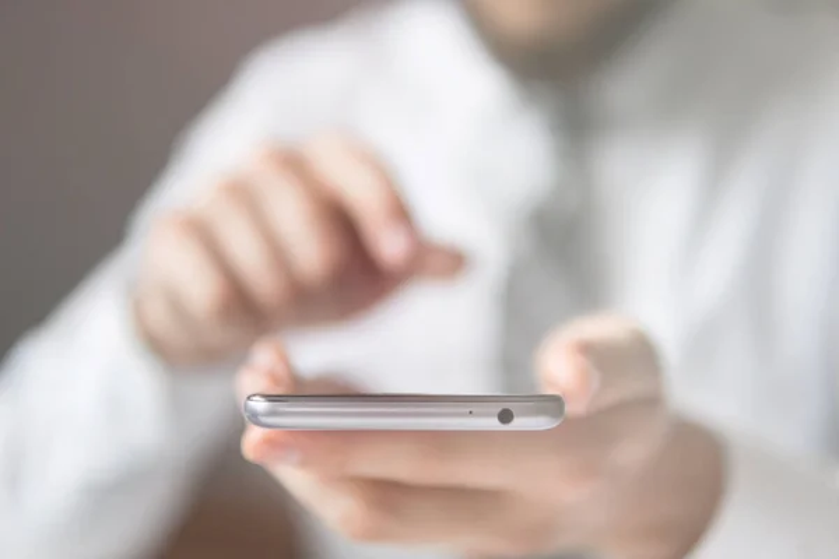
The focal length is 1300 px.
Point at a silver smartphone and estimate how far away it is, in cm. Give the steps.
Location: (403, 411)
Edges: (246, 411), (562, 411)
Apparent size = 562 - 246 = 316 px
True size ≈ 7.4 cm
Distance = focal length * true size / apparent size = 1300 * 7.4 / 316 = 30.4 cm
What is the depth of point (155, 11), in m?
0.451
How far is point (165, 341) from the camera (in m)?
0.450
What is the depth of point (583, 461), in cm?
34.9
